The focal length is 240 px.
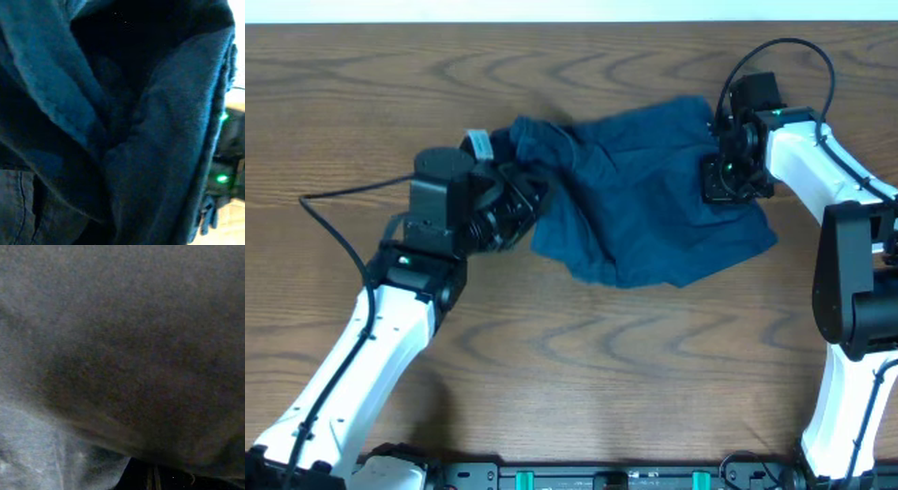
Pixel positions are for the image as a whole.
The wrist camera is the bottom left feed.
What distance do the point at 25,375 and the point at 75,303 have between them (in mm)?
32

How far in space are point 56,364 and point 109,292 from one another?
0.104ft

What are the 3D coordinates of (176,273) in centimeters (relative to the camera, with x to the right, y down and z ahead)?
(1.8, -3.1, 7.8)

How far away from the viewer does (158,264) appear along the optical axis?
79 mm

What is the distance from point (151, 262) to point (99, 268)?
1.8 centimetres

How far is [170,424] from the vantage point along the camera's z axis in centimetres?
8.3

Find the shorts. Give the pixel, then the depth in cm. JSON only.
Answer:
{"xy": [140, 347], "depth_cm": 8.3}

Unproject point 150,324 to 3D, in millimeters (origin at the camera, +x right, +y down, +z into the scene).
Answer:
(10, -14, 81)

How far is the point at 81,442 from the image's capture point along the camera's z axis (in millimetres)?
101

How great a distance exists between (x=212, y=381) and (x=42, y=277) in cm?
6.9

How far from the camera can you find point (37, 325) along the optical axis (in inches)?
3.60

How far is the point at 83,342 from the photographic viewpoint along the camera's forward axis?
0.287ft

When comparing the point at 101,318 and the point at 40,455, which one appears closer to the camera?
the point at 101,318

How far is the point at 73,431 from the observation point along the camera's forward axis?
0.099 m

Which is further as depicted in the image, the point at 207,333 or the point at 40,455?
the point at 40,455

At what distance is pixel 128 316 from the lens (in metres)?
0.083

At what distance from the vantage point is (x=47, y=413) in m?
0.097
